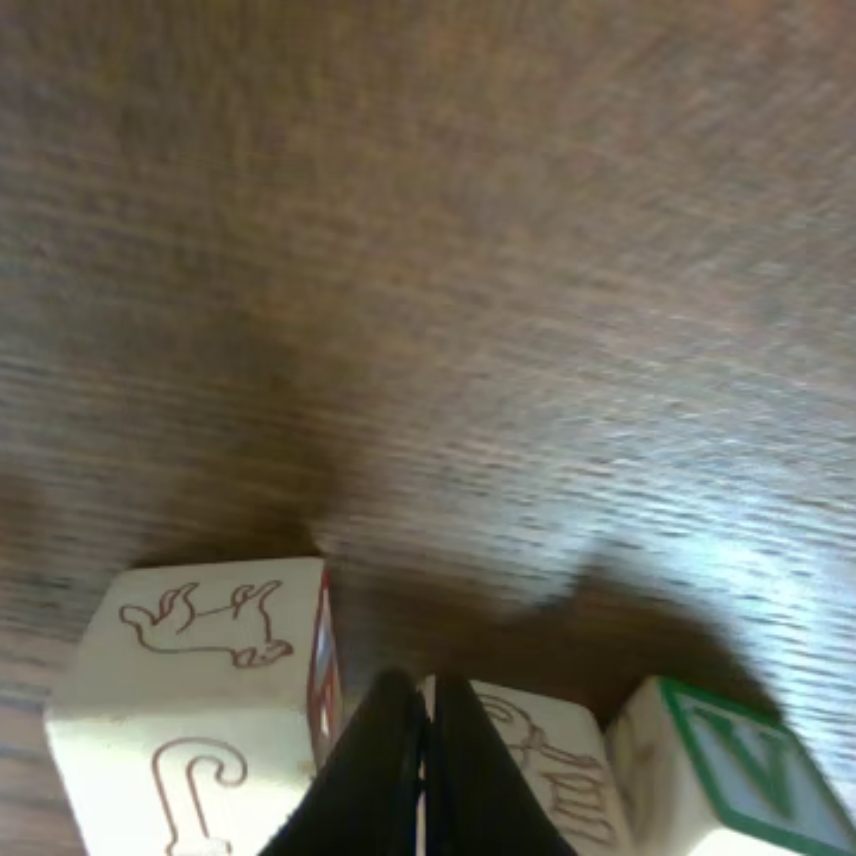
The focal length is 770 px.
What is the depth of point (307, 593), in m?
0.104
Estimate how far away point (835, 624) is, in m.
0.122
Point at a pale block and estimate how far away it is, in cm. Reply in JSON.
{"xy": [728, 795], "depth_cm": 10.5}
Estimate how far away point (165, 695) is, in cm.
8.9
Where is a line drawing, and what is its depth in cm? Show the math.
Pixel: (184, 628)
Endpoints: (134, 627), (270, 624)
Size in the image = sqrt((270 - 134)**2 + (627 - 624)**2) = 136 px
Actual size ~ 1.8 cm
Depth = focal length * actual size / size in the image = 770 * 1.8 / 136 = 10.2 cm
